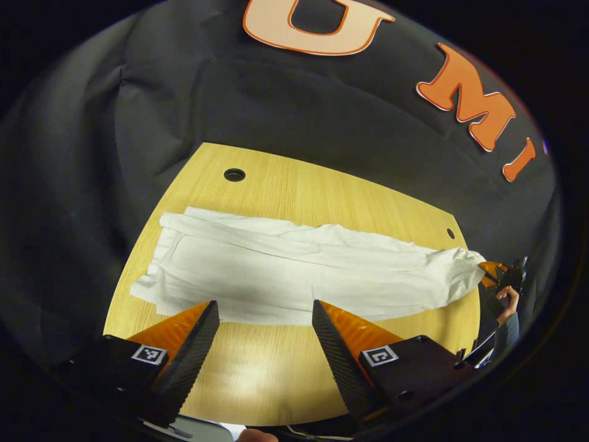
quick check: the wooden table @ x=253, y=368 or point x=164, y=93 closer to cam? wooden table @ x=253, y=368
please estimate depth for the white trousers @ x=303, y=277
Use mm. 372
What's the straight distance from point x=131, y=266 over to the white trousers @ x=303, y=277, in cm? 34.1
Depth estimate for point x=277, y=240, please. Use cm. 40.5
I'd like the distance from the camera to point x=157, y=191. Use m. 0.492
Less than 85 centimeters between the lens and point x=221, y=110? yes
